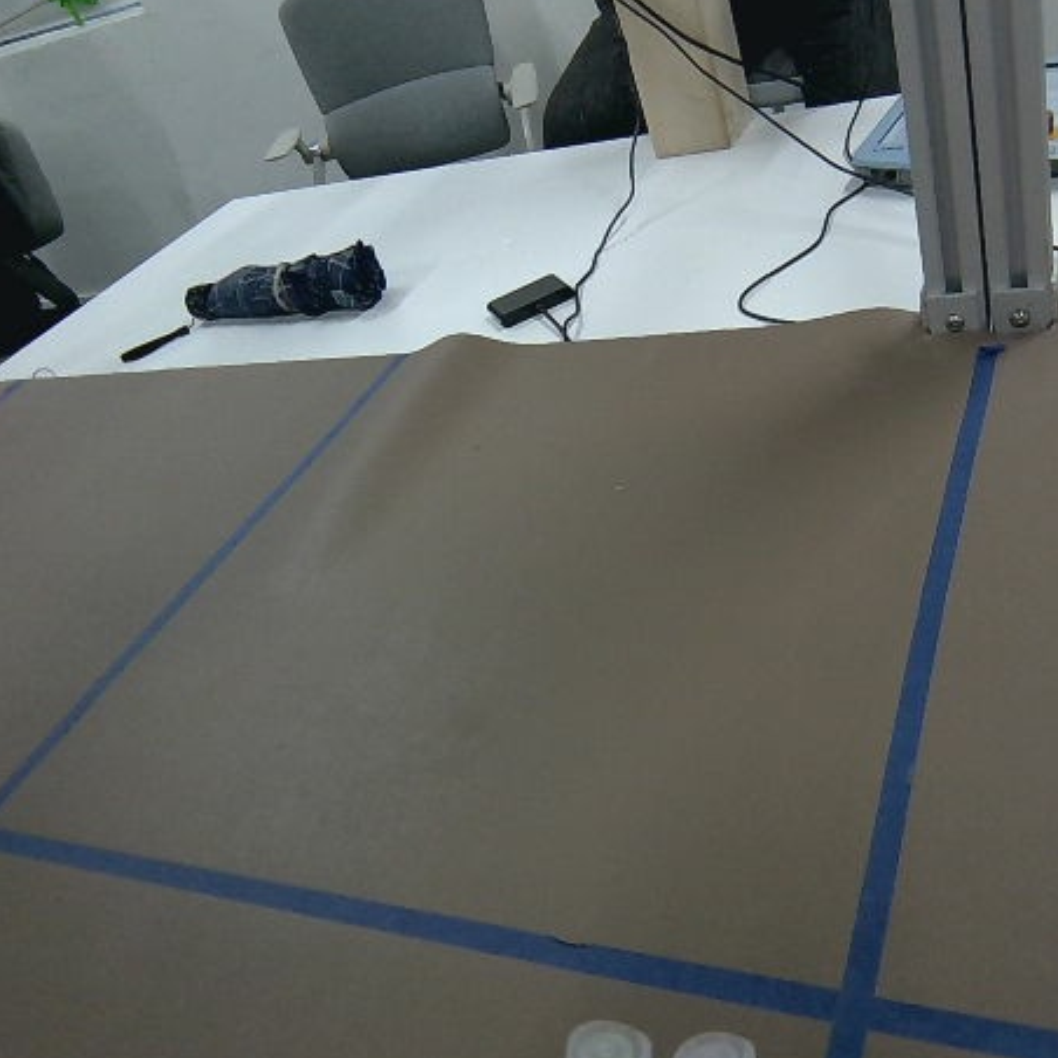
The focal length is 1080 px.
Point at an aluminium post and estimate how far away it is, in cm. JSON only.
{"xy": [977, 153], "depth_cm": 50.9}
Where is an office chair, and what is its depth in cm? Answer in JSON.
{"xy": [399, 69], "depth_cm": 242.9}
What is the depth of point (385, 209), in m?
1.379
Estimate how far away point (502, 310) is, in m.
1.007
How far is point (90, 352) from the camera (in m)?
1.255
